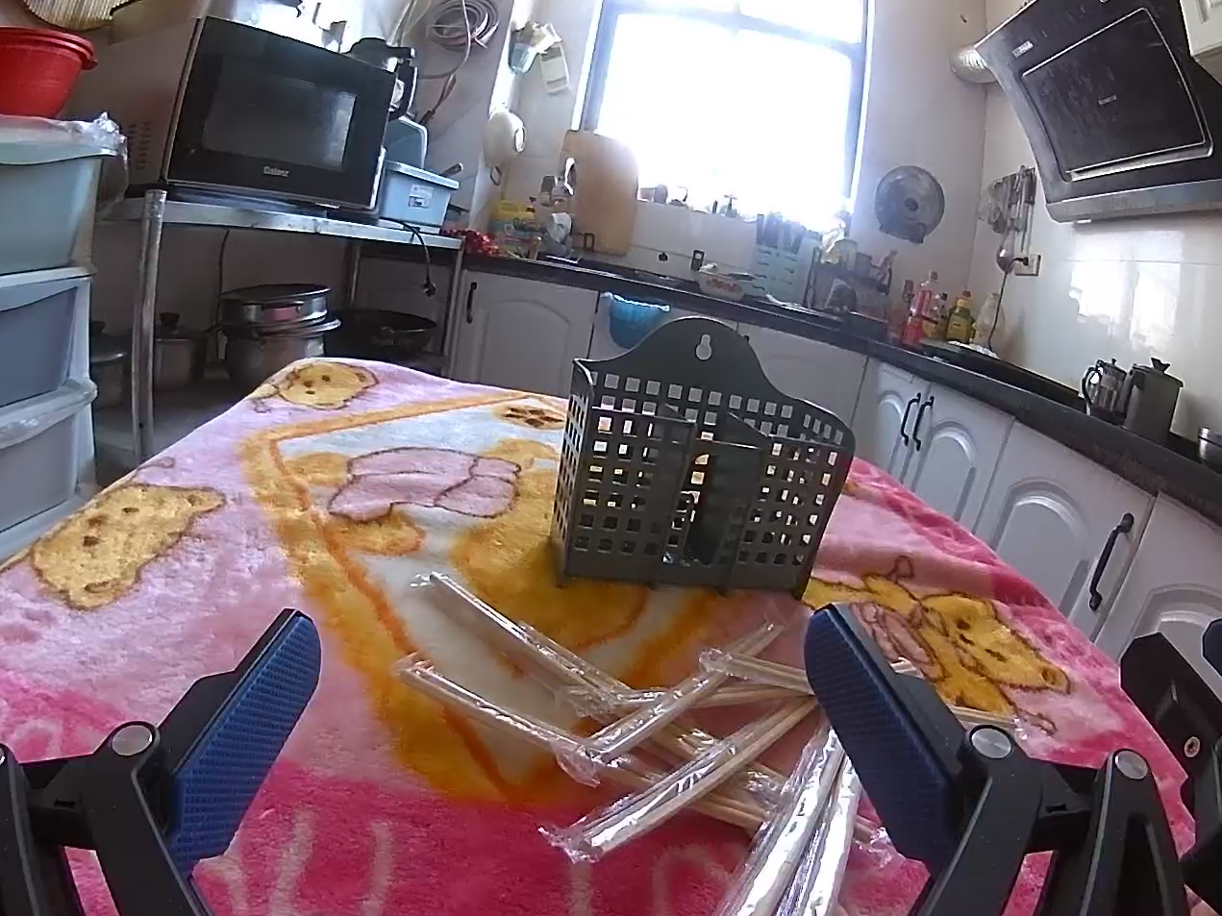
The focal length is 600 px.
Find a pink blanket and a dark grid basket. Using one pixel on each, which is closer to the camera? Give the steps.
Pink blanket: at (390, 857), depth ~ 15.5 cm
Dark grid basket: at (700, 476), depth ~ 35.6 cm
Comparison: 15.5 < 35.6
Answer: pink blanket
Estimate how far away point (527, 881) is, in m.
0.156
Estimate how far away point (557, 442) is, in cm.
61.0
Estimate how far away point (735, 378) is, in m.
0.395
